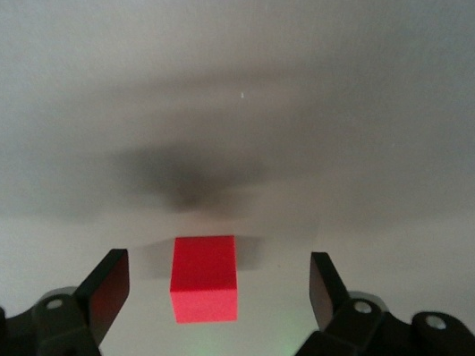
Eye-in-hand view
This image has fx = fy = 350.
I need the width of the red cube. 3.5 centimeters
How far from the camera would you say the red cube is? 18.2 centimeters
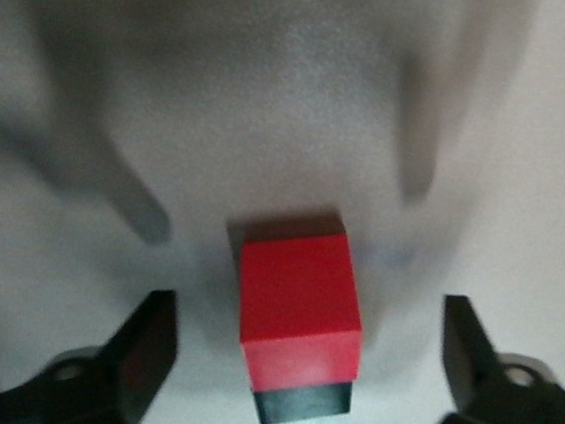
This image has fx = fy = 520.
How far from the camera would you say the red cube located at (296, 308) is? 14.2 centimeters
